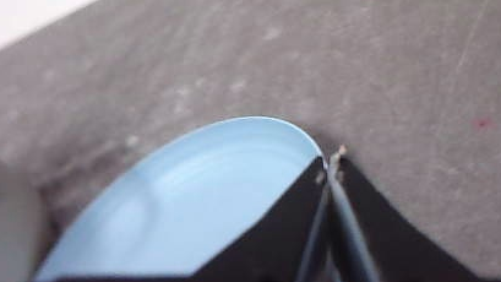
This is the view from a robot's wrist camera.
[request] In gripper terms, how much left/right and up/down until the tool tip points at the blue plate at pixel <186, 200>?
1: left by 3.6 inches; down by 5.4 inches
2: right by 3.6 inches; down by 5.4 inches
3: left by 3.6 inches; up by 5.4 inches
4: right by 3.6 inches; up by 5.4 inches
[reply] 1
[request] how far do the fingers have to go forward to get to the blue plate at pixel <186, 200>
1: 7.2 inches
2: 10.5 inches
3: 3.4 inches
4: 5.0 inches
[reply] 1
